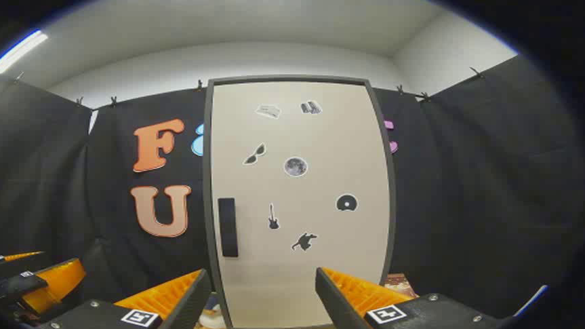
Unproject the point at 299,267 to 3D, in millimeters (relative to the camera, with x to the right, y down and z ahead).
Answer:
(22, 242, 406)

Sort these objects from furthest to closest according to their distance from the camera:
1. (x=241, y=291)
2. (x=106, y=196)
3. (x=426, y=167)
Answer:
(x=426, y=167)
(x=106, y=196)
(x=241, y=291)

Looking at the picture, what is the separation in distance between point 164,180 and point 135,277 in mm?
670

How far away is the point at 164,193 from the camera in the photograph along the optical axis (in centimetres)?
89.8

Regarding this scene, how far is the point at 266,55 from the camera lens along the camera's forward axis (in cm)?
173.6

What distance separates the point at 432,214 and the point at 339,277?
130.5 cm

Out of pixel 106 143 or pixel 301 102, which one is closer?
pixel 301 102

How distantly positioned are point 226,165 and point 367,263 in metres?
0.390

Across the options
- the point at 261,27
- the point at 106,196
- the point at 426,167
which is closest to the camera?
the point at 106,196

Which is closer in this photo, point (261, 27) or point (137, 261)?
point (137, 261)

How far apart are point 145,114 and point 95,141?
354 millimetres

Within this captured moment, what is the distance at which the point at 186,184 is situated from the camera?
0.924 meters

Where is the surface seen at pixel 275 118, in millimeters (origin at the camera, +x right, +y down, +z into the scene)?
(-34, -114, 458)

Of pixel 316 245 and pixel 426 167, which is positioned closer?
pixel 316 245

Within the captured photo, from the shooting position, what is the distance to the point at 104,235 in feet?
2.486

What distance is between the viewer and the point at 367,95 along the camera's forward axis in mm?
490

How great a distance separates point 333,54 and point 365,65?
34.2cm

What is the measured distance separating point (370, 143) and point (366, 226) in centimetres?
20.0

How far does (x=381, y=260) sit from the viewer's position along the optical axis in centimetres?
41.3

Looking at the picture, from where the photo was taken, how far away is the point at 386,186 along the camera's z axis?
1.429 ft

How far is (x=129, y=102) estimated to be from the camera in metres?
1.008

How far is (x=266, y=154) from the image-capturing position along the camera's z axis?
17.19 inches

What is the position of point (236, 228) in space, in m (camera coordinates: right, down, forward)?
(-0.105, 0.137, 0.380)
